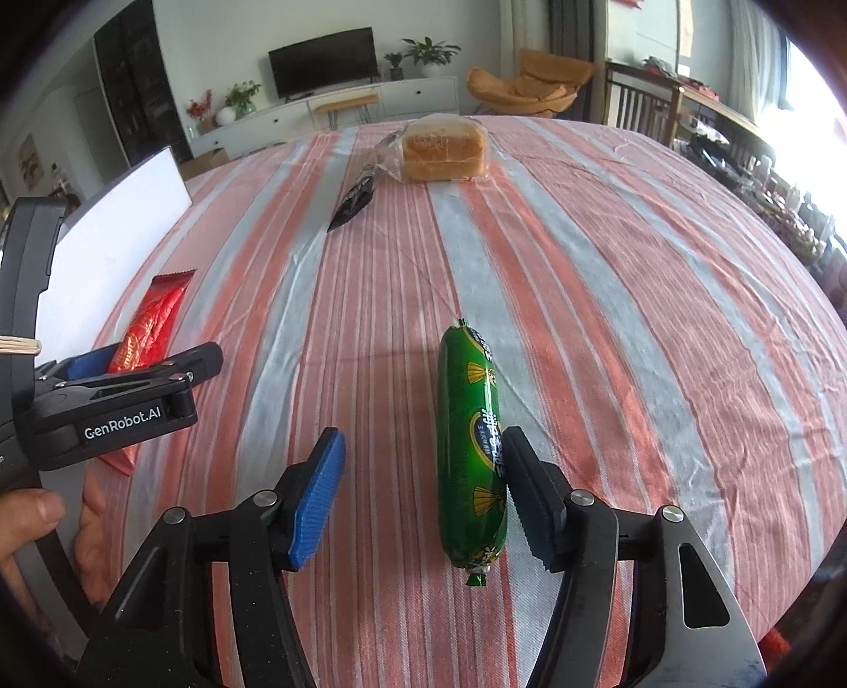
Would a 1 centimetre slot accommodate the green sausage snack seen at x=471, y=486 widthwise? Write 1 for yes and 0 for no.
0
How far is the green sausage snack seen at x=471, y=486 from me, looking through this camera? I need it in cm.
The green sausage snack seen at x=471, y=486 has a depth from the camera of 9.0 centimetres.
